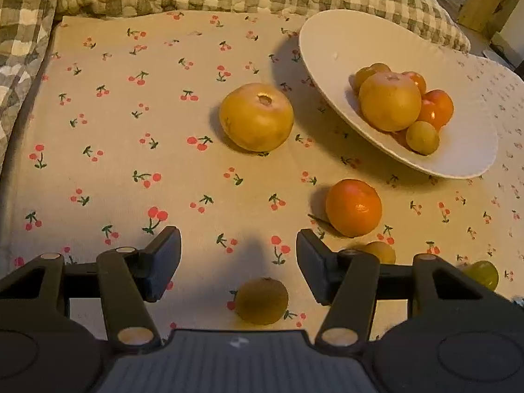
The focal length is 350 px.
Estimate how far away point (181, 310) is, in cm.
17.0
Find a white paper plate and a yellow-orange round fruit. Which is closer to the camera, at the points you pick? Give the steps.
White paper plate: pixel (340, 42), depth ~ 31.8 cm
Yellow-orange round fruit: pixel (353, 202), depth ~ 20.3 cm
Depths: 20.3 < 31.8
Closer to the camera: yellow-orange round fruit
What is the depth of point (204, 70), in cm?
28.7
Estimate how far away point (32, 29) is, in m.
0.22
